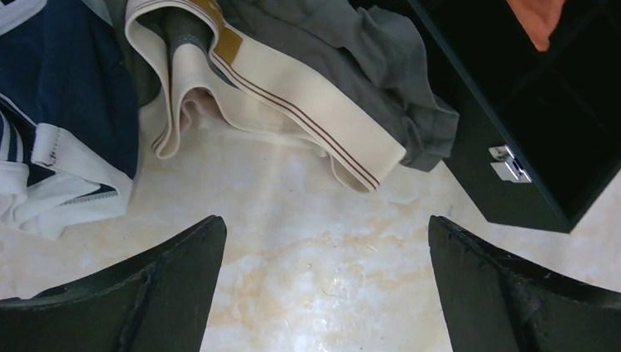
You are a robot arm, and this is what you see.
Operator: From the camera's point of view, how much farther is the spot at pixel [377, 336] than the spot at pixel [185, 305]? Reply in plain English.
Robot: 167mm farther.
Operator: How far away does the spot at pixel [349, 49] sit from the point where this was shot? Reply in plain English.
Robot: Its depth is about 208mm.
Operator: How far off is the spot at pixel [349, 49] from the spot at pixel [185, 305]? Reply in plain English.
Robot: Just about 162mm.
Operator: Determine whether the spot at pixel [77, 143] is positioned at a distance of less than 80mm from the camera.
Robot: no
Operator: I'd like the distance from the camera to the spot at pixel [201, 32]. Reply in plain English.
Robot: That's 203mm.
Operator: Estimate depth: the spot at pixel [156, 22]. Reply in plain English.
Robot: I'd estimate 199mm.
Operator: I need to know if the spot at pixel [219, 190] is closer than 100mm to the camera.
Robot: no
